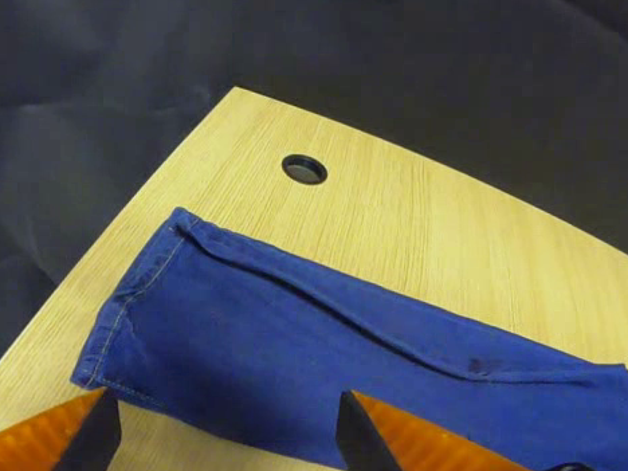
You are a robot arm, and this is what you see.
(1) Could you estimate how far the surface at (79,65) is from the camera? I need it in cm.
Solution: 34.5 cm
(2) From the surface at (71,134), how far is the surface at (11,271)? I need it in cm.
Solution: 26.3 cm
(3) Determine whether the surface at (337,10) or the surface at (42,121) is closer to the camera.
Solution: the surface at (337,10)
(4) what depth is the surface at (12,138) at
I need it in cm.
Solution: 38.9 cm
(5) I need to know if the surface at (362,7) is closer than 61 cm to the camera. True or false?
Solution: true
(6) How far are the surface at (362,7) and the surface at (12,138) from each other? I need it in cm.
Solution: 40.4 cm
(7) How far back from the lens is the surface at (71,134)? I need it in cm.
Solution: 41.0 cm
